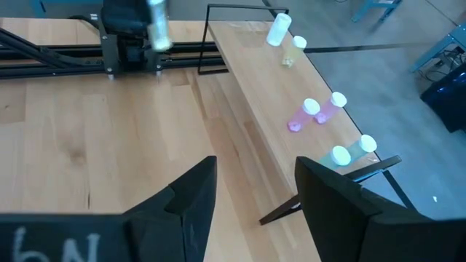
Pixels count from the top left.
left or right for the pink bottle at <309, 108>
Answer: It's right for the pink bottle at <309, 108>.
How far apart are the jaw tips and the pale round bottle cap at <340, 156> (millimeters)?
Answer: About 254 mm.
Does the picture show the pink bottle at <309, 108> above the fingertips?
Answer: Yes.
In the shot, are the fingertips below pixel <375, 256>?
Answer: No.
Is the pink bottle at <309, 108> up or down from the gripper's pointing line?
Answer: The gripper should go down.
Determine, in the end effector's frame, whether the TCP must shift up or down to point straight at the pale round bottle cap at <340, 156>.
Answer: It's down in the gripper's frame.
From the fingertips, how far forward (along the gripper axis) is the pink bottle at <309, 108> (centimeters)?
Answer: Approximately 24.7 cm.
